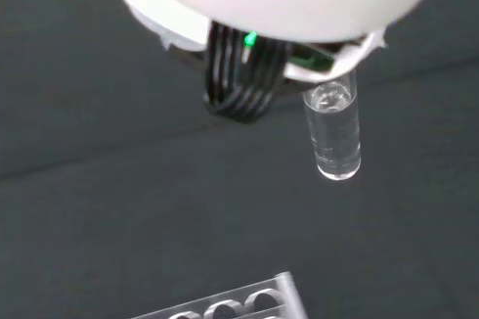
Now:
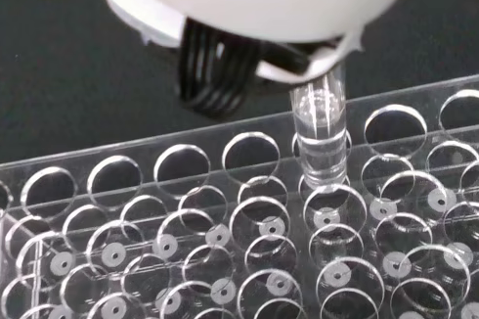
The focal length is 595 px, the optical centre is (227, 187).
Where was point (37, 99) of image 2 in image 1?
out of view
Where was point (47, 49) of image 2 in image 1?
out of view
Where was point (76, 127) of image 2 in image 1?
out of view
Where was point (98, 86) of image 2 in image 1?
out of view
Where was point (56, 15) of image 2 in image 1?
out of view
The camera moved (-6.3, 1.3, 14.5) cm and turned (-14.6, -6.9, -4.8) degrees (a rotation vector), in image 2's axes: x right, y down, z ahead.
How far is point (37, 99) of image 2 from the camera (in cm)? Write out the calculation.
In image 1: out of view, so can't triangulate
Depth by eye ≈ 31.2 cm
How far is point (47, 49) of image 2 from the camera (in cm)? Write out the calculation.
In image 1: out of view, so can't triangulate
Depth by eye ≈ 32.5 cm
